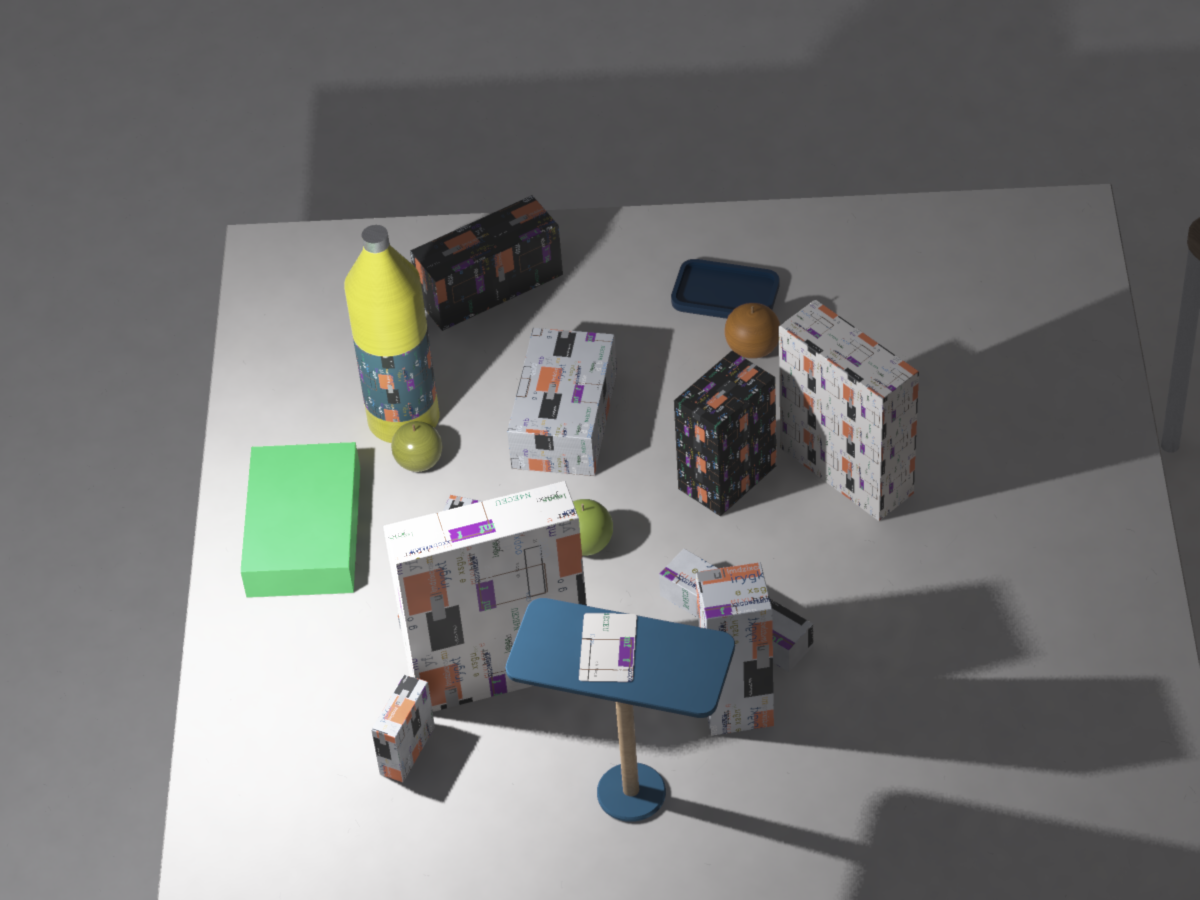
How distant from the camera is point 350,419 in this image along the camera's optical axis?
3.52m

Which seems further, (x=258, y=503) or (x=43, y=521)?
(x=43, y=521)

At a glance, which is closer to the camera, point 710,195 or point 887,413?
point 887,413

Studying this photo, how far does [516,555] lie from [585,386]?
427 mm

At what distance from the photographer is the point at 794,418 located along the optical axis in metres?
3.38

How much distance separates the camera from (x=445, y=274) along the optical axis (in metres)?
3.55

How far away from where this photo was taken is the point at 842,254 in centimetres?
365.9

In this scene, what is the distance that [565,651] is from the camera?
2.96 m

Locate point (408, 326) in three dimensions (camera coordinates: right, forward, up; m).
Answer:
(-0.221, 3.348, 0.143)

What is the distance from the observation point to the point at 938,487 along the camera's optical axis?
339.9cm

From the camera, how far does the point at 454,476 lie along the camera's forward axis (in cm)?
345.0

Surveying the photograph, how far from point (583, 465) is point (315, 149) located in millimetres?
1738

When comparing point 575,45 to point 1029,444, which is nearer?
point 1029,444

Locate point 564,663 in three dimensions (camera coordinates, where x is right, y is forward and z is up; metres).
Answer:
(-0.036, 2.947, -0.217)

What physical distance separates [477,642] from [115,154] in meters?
2.13

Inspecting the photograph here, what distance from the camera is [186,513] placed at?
14.706 ft

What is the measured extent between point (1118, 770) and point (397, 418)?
94.5 cm
